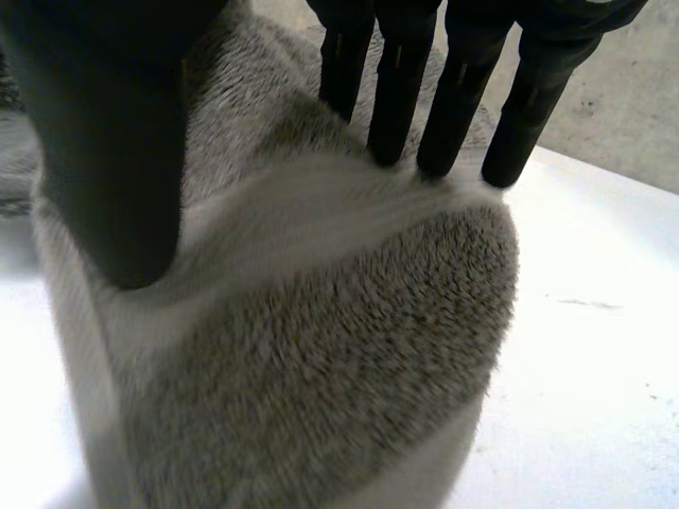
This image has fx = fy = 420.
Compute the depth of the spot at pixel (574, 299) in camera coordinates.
210mm
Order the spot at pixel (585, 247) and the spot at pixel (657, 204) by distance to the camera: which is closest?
the spot at pixel (585, 247)
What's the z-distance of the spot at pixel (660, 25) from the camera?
535mm
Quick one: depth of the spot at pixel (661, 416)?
157mm
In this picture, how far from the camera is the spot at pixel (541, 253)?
248mm
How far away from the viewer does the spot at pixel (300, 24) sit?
761mm
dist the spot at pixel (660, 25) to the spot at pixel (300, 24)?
547mm
